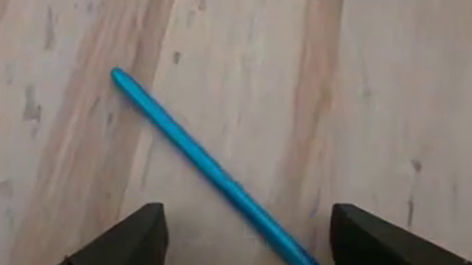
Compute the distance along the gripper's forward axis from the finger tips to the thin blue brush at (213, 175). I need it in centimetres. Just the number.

0.7

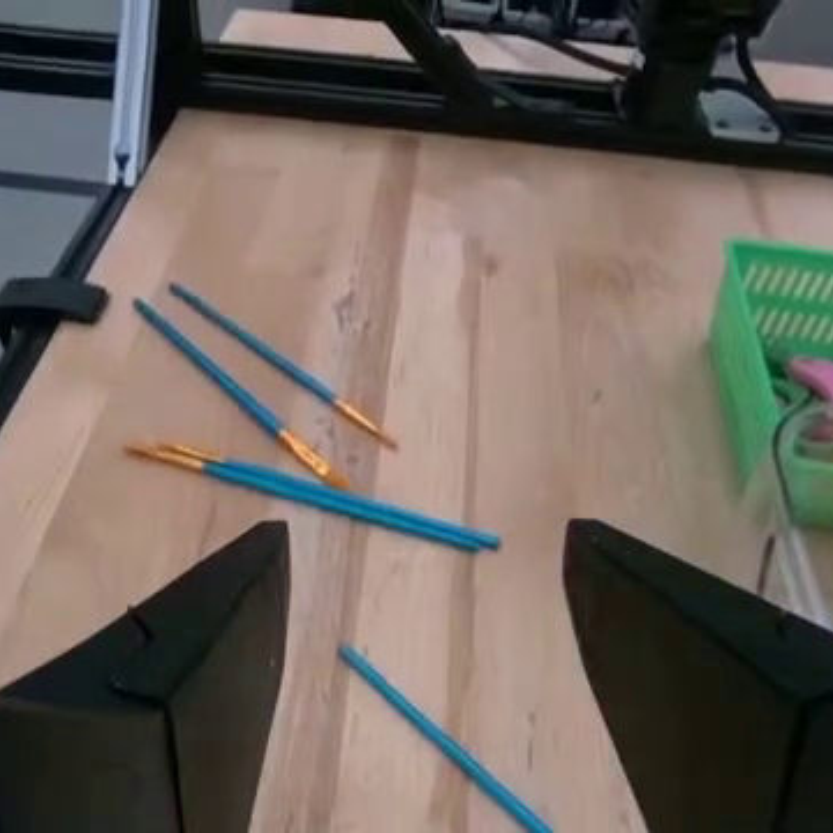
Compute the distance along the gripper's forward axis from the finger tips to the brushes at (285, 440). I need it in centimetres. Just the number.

24.4

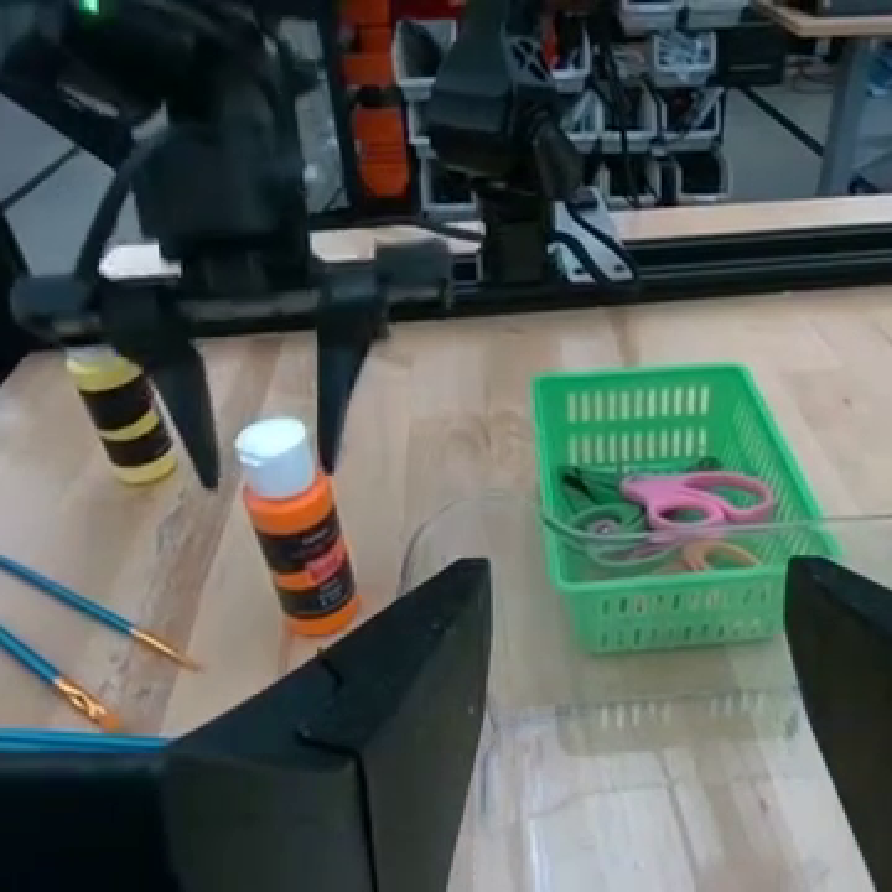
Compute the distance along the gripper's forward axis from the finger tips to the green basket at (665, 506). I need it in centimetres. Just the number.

24.1

